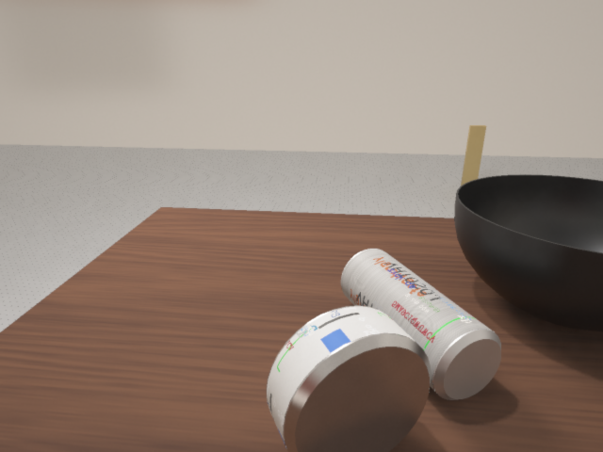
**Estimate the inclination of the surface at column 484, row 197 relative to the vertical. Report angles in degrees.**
approximately 7 deg

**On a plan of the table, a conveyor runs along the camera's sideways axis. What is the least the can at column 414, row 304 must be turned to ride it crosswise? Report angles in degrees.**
approximately 22 deg

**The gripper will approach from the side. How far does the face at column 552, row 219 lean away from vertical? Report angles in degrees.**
approximately 26 deg

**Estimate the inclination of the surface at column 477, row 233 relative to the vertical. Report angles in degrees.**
approximately 5 deg

